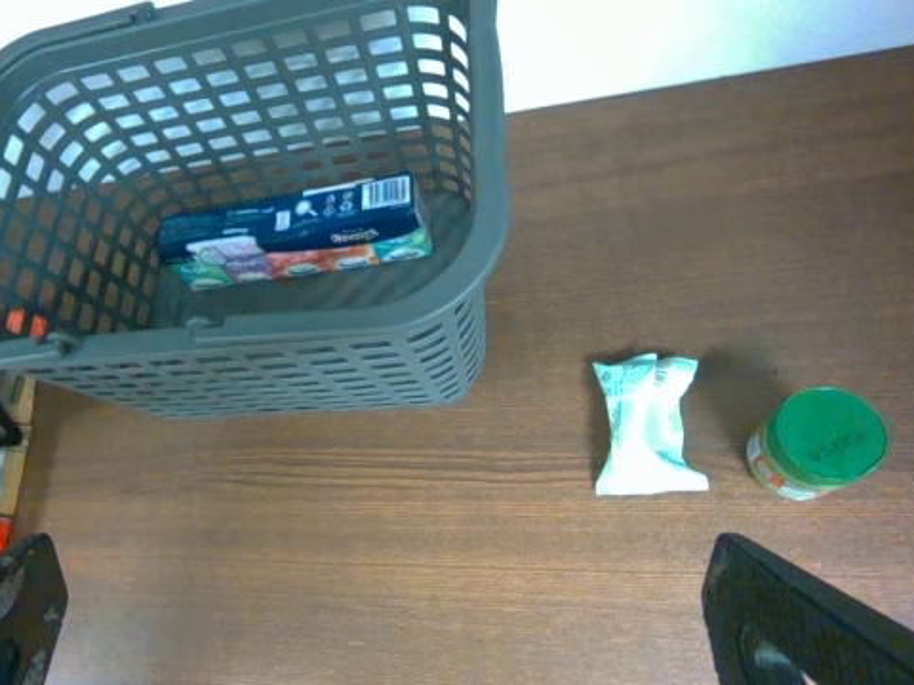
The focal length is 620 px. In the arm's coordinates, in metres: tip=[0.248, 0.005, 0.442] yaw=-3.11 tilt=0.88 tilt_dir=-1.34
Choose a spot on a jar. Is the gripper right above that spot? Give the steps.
Jar: pixel (815, 448)
Going straight down, the gripper lands at: (525, 613)
Gap right in the picture ≈ 0.207 m
Gap up in the picture ≈ 0.102 m
Picture right, in the arm's axes = (cos(yaw), sin(yaw)) = (cos(-3.11), sin(-3.11)) = (-1.000, -0.032)
Picture up, in the arm's axes = (-sin(yaw), cos(yaw)) = (0.032, -1.000)
Move = gap right · picture right + gap up · picture up = 0.207 · (-1.000, -0.032) + 0.102 · (0.032, -1.000) = (-0.204, -0.109) m
Target = tip + move = (0.248, 0.005) + (-0.204, -0.109) = (0.044, -0.104) m
Length of the move = √((-0.204)² + (-0.109)²) = 0.231 m
Lined up (within 0.02 m)? 0.231 ≥ 0.02, so no
